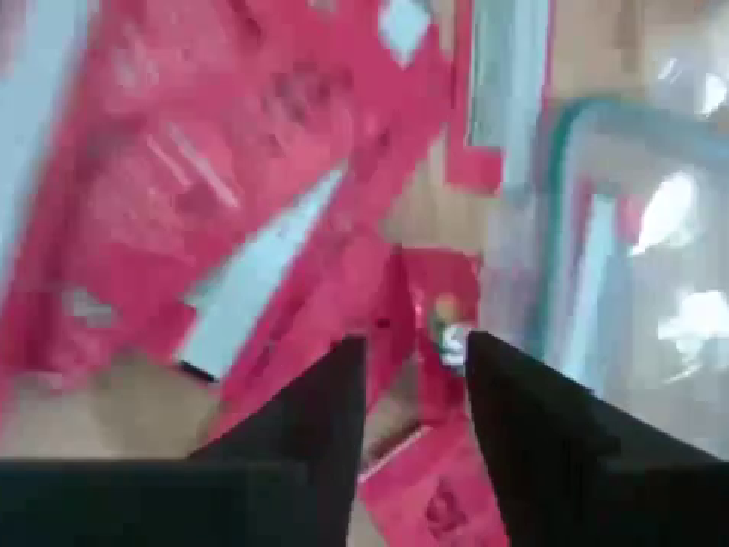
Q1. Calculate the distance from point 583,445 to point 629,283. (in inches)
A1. My estimate is 6.4 inches.

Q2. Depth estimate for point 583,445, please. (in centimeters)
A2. 6.1 centimeters or so.

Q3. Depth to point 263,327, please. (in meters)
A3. Roughly 0.133 meters from the viewpoint.

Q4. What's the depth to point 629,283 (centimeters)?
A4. Around 20.0 centimeters.

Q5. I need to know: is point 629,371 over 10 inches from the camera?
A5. no

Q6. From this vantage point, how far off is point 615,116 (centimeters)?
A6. Depth: 19.2 centimeters.

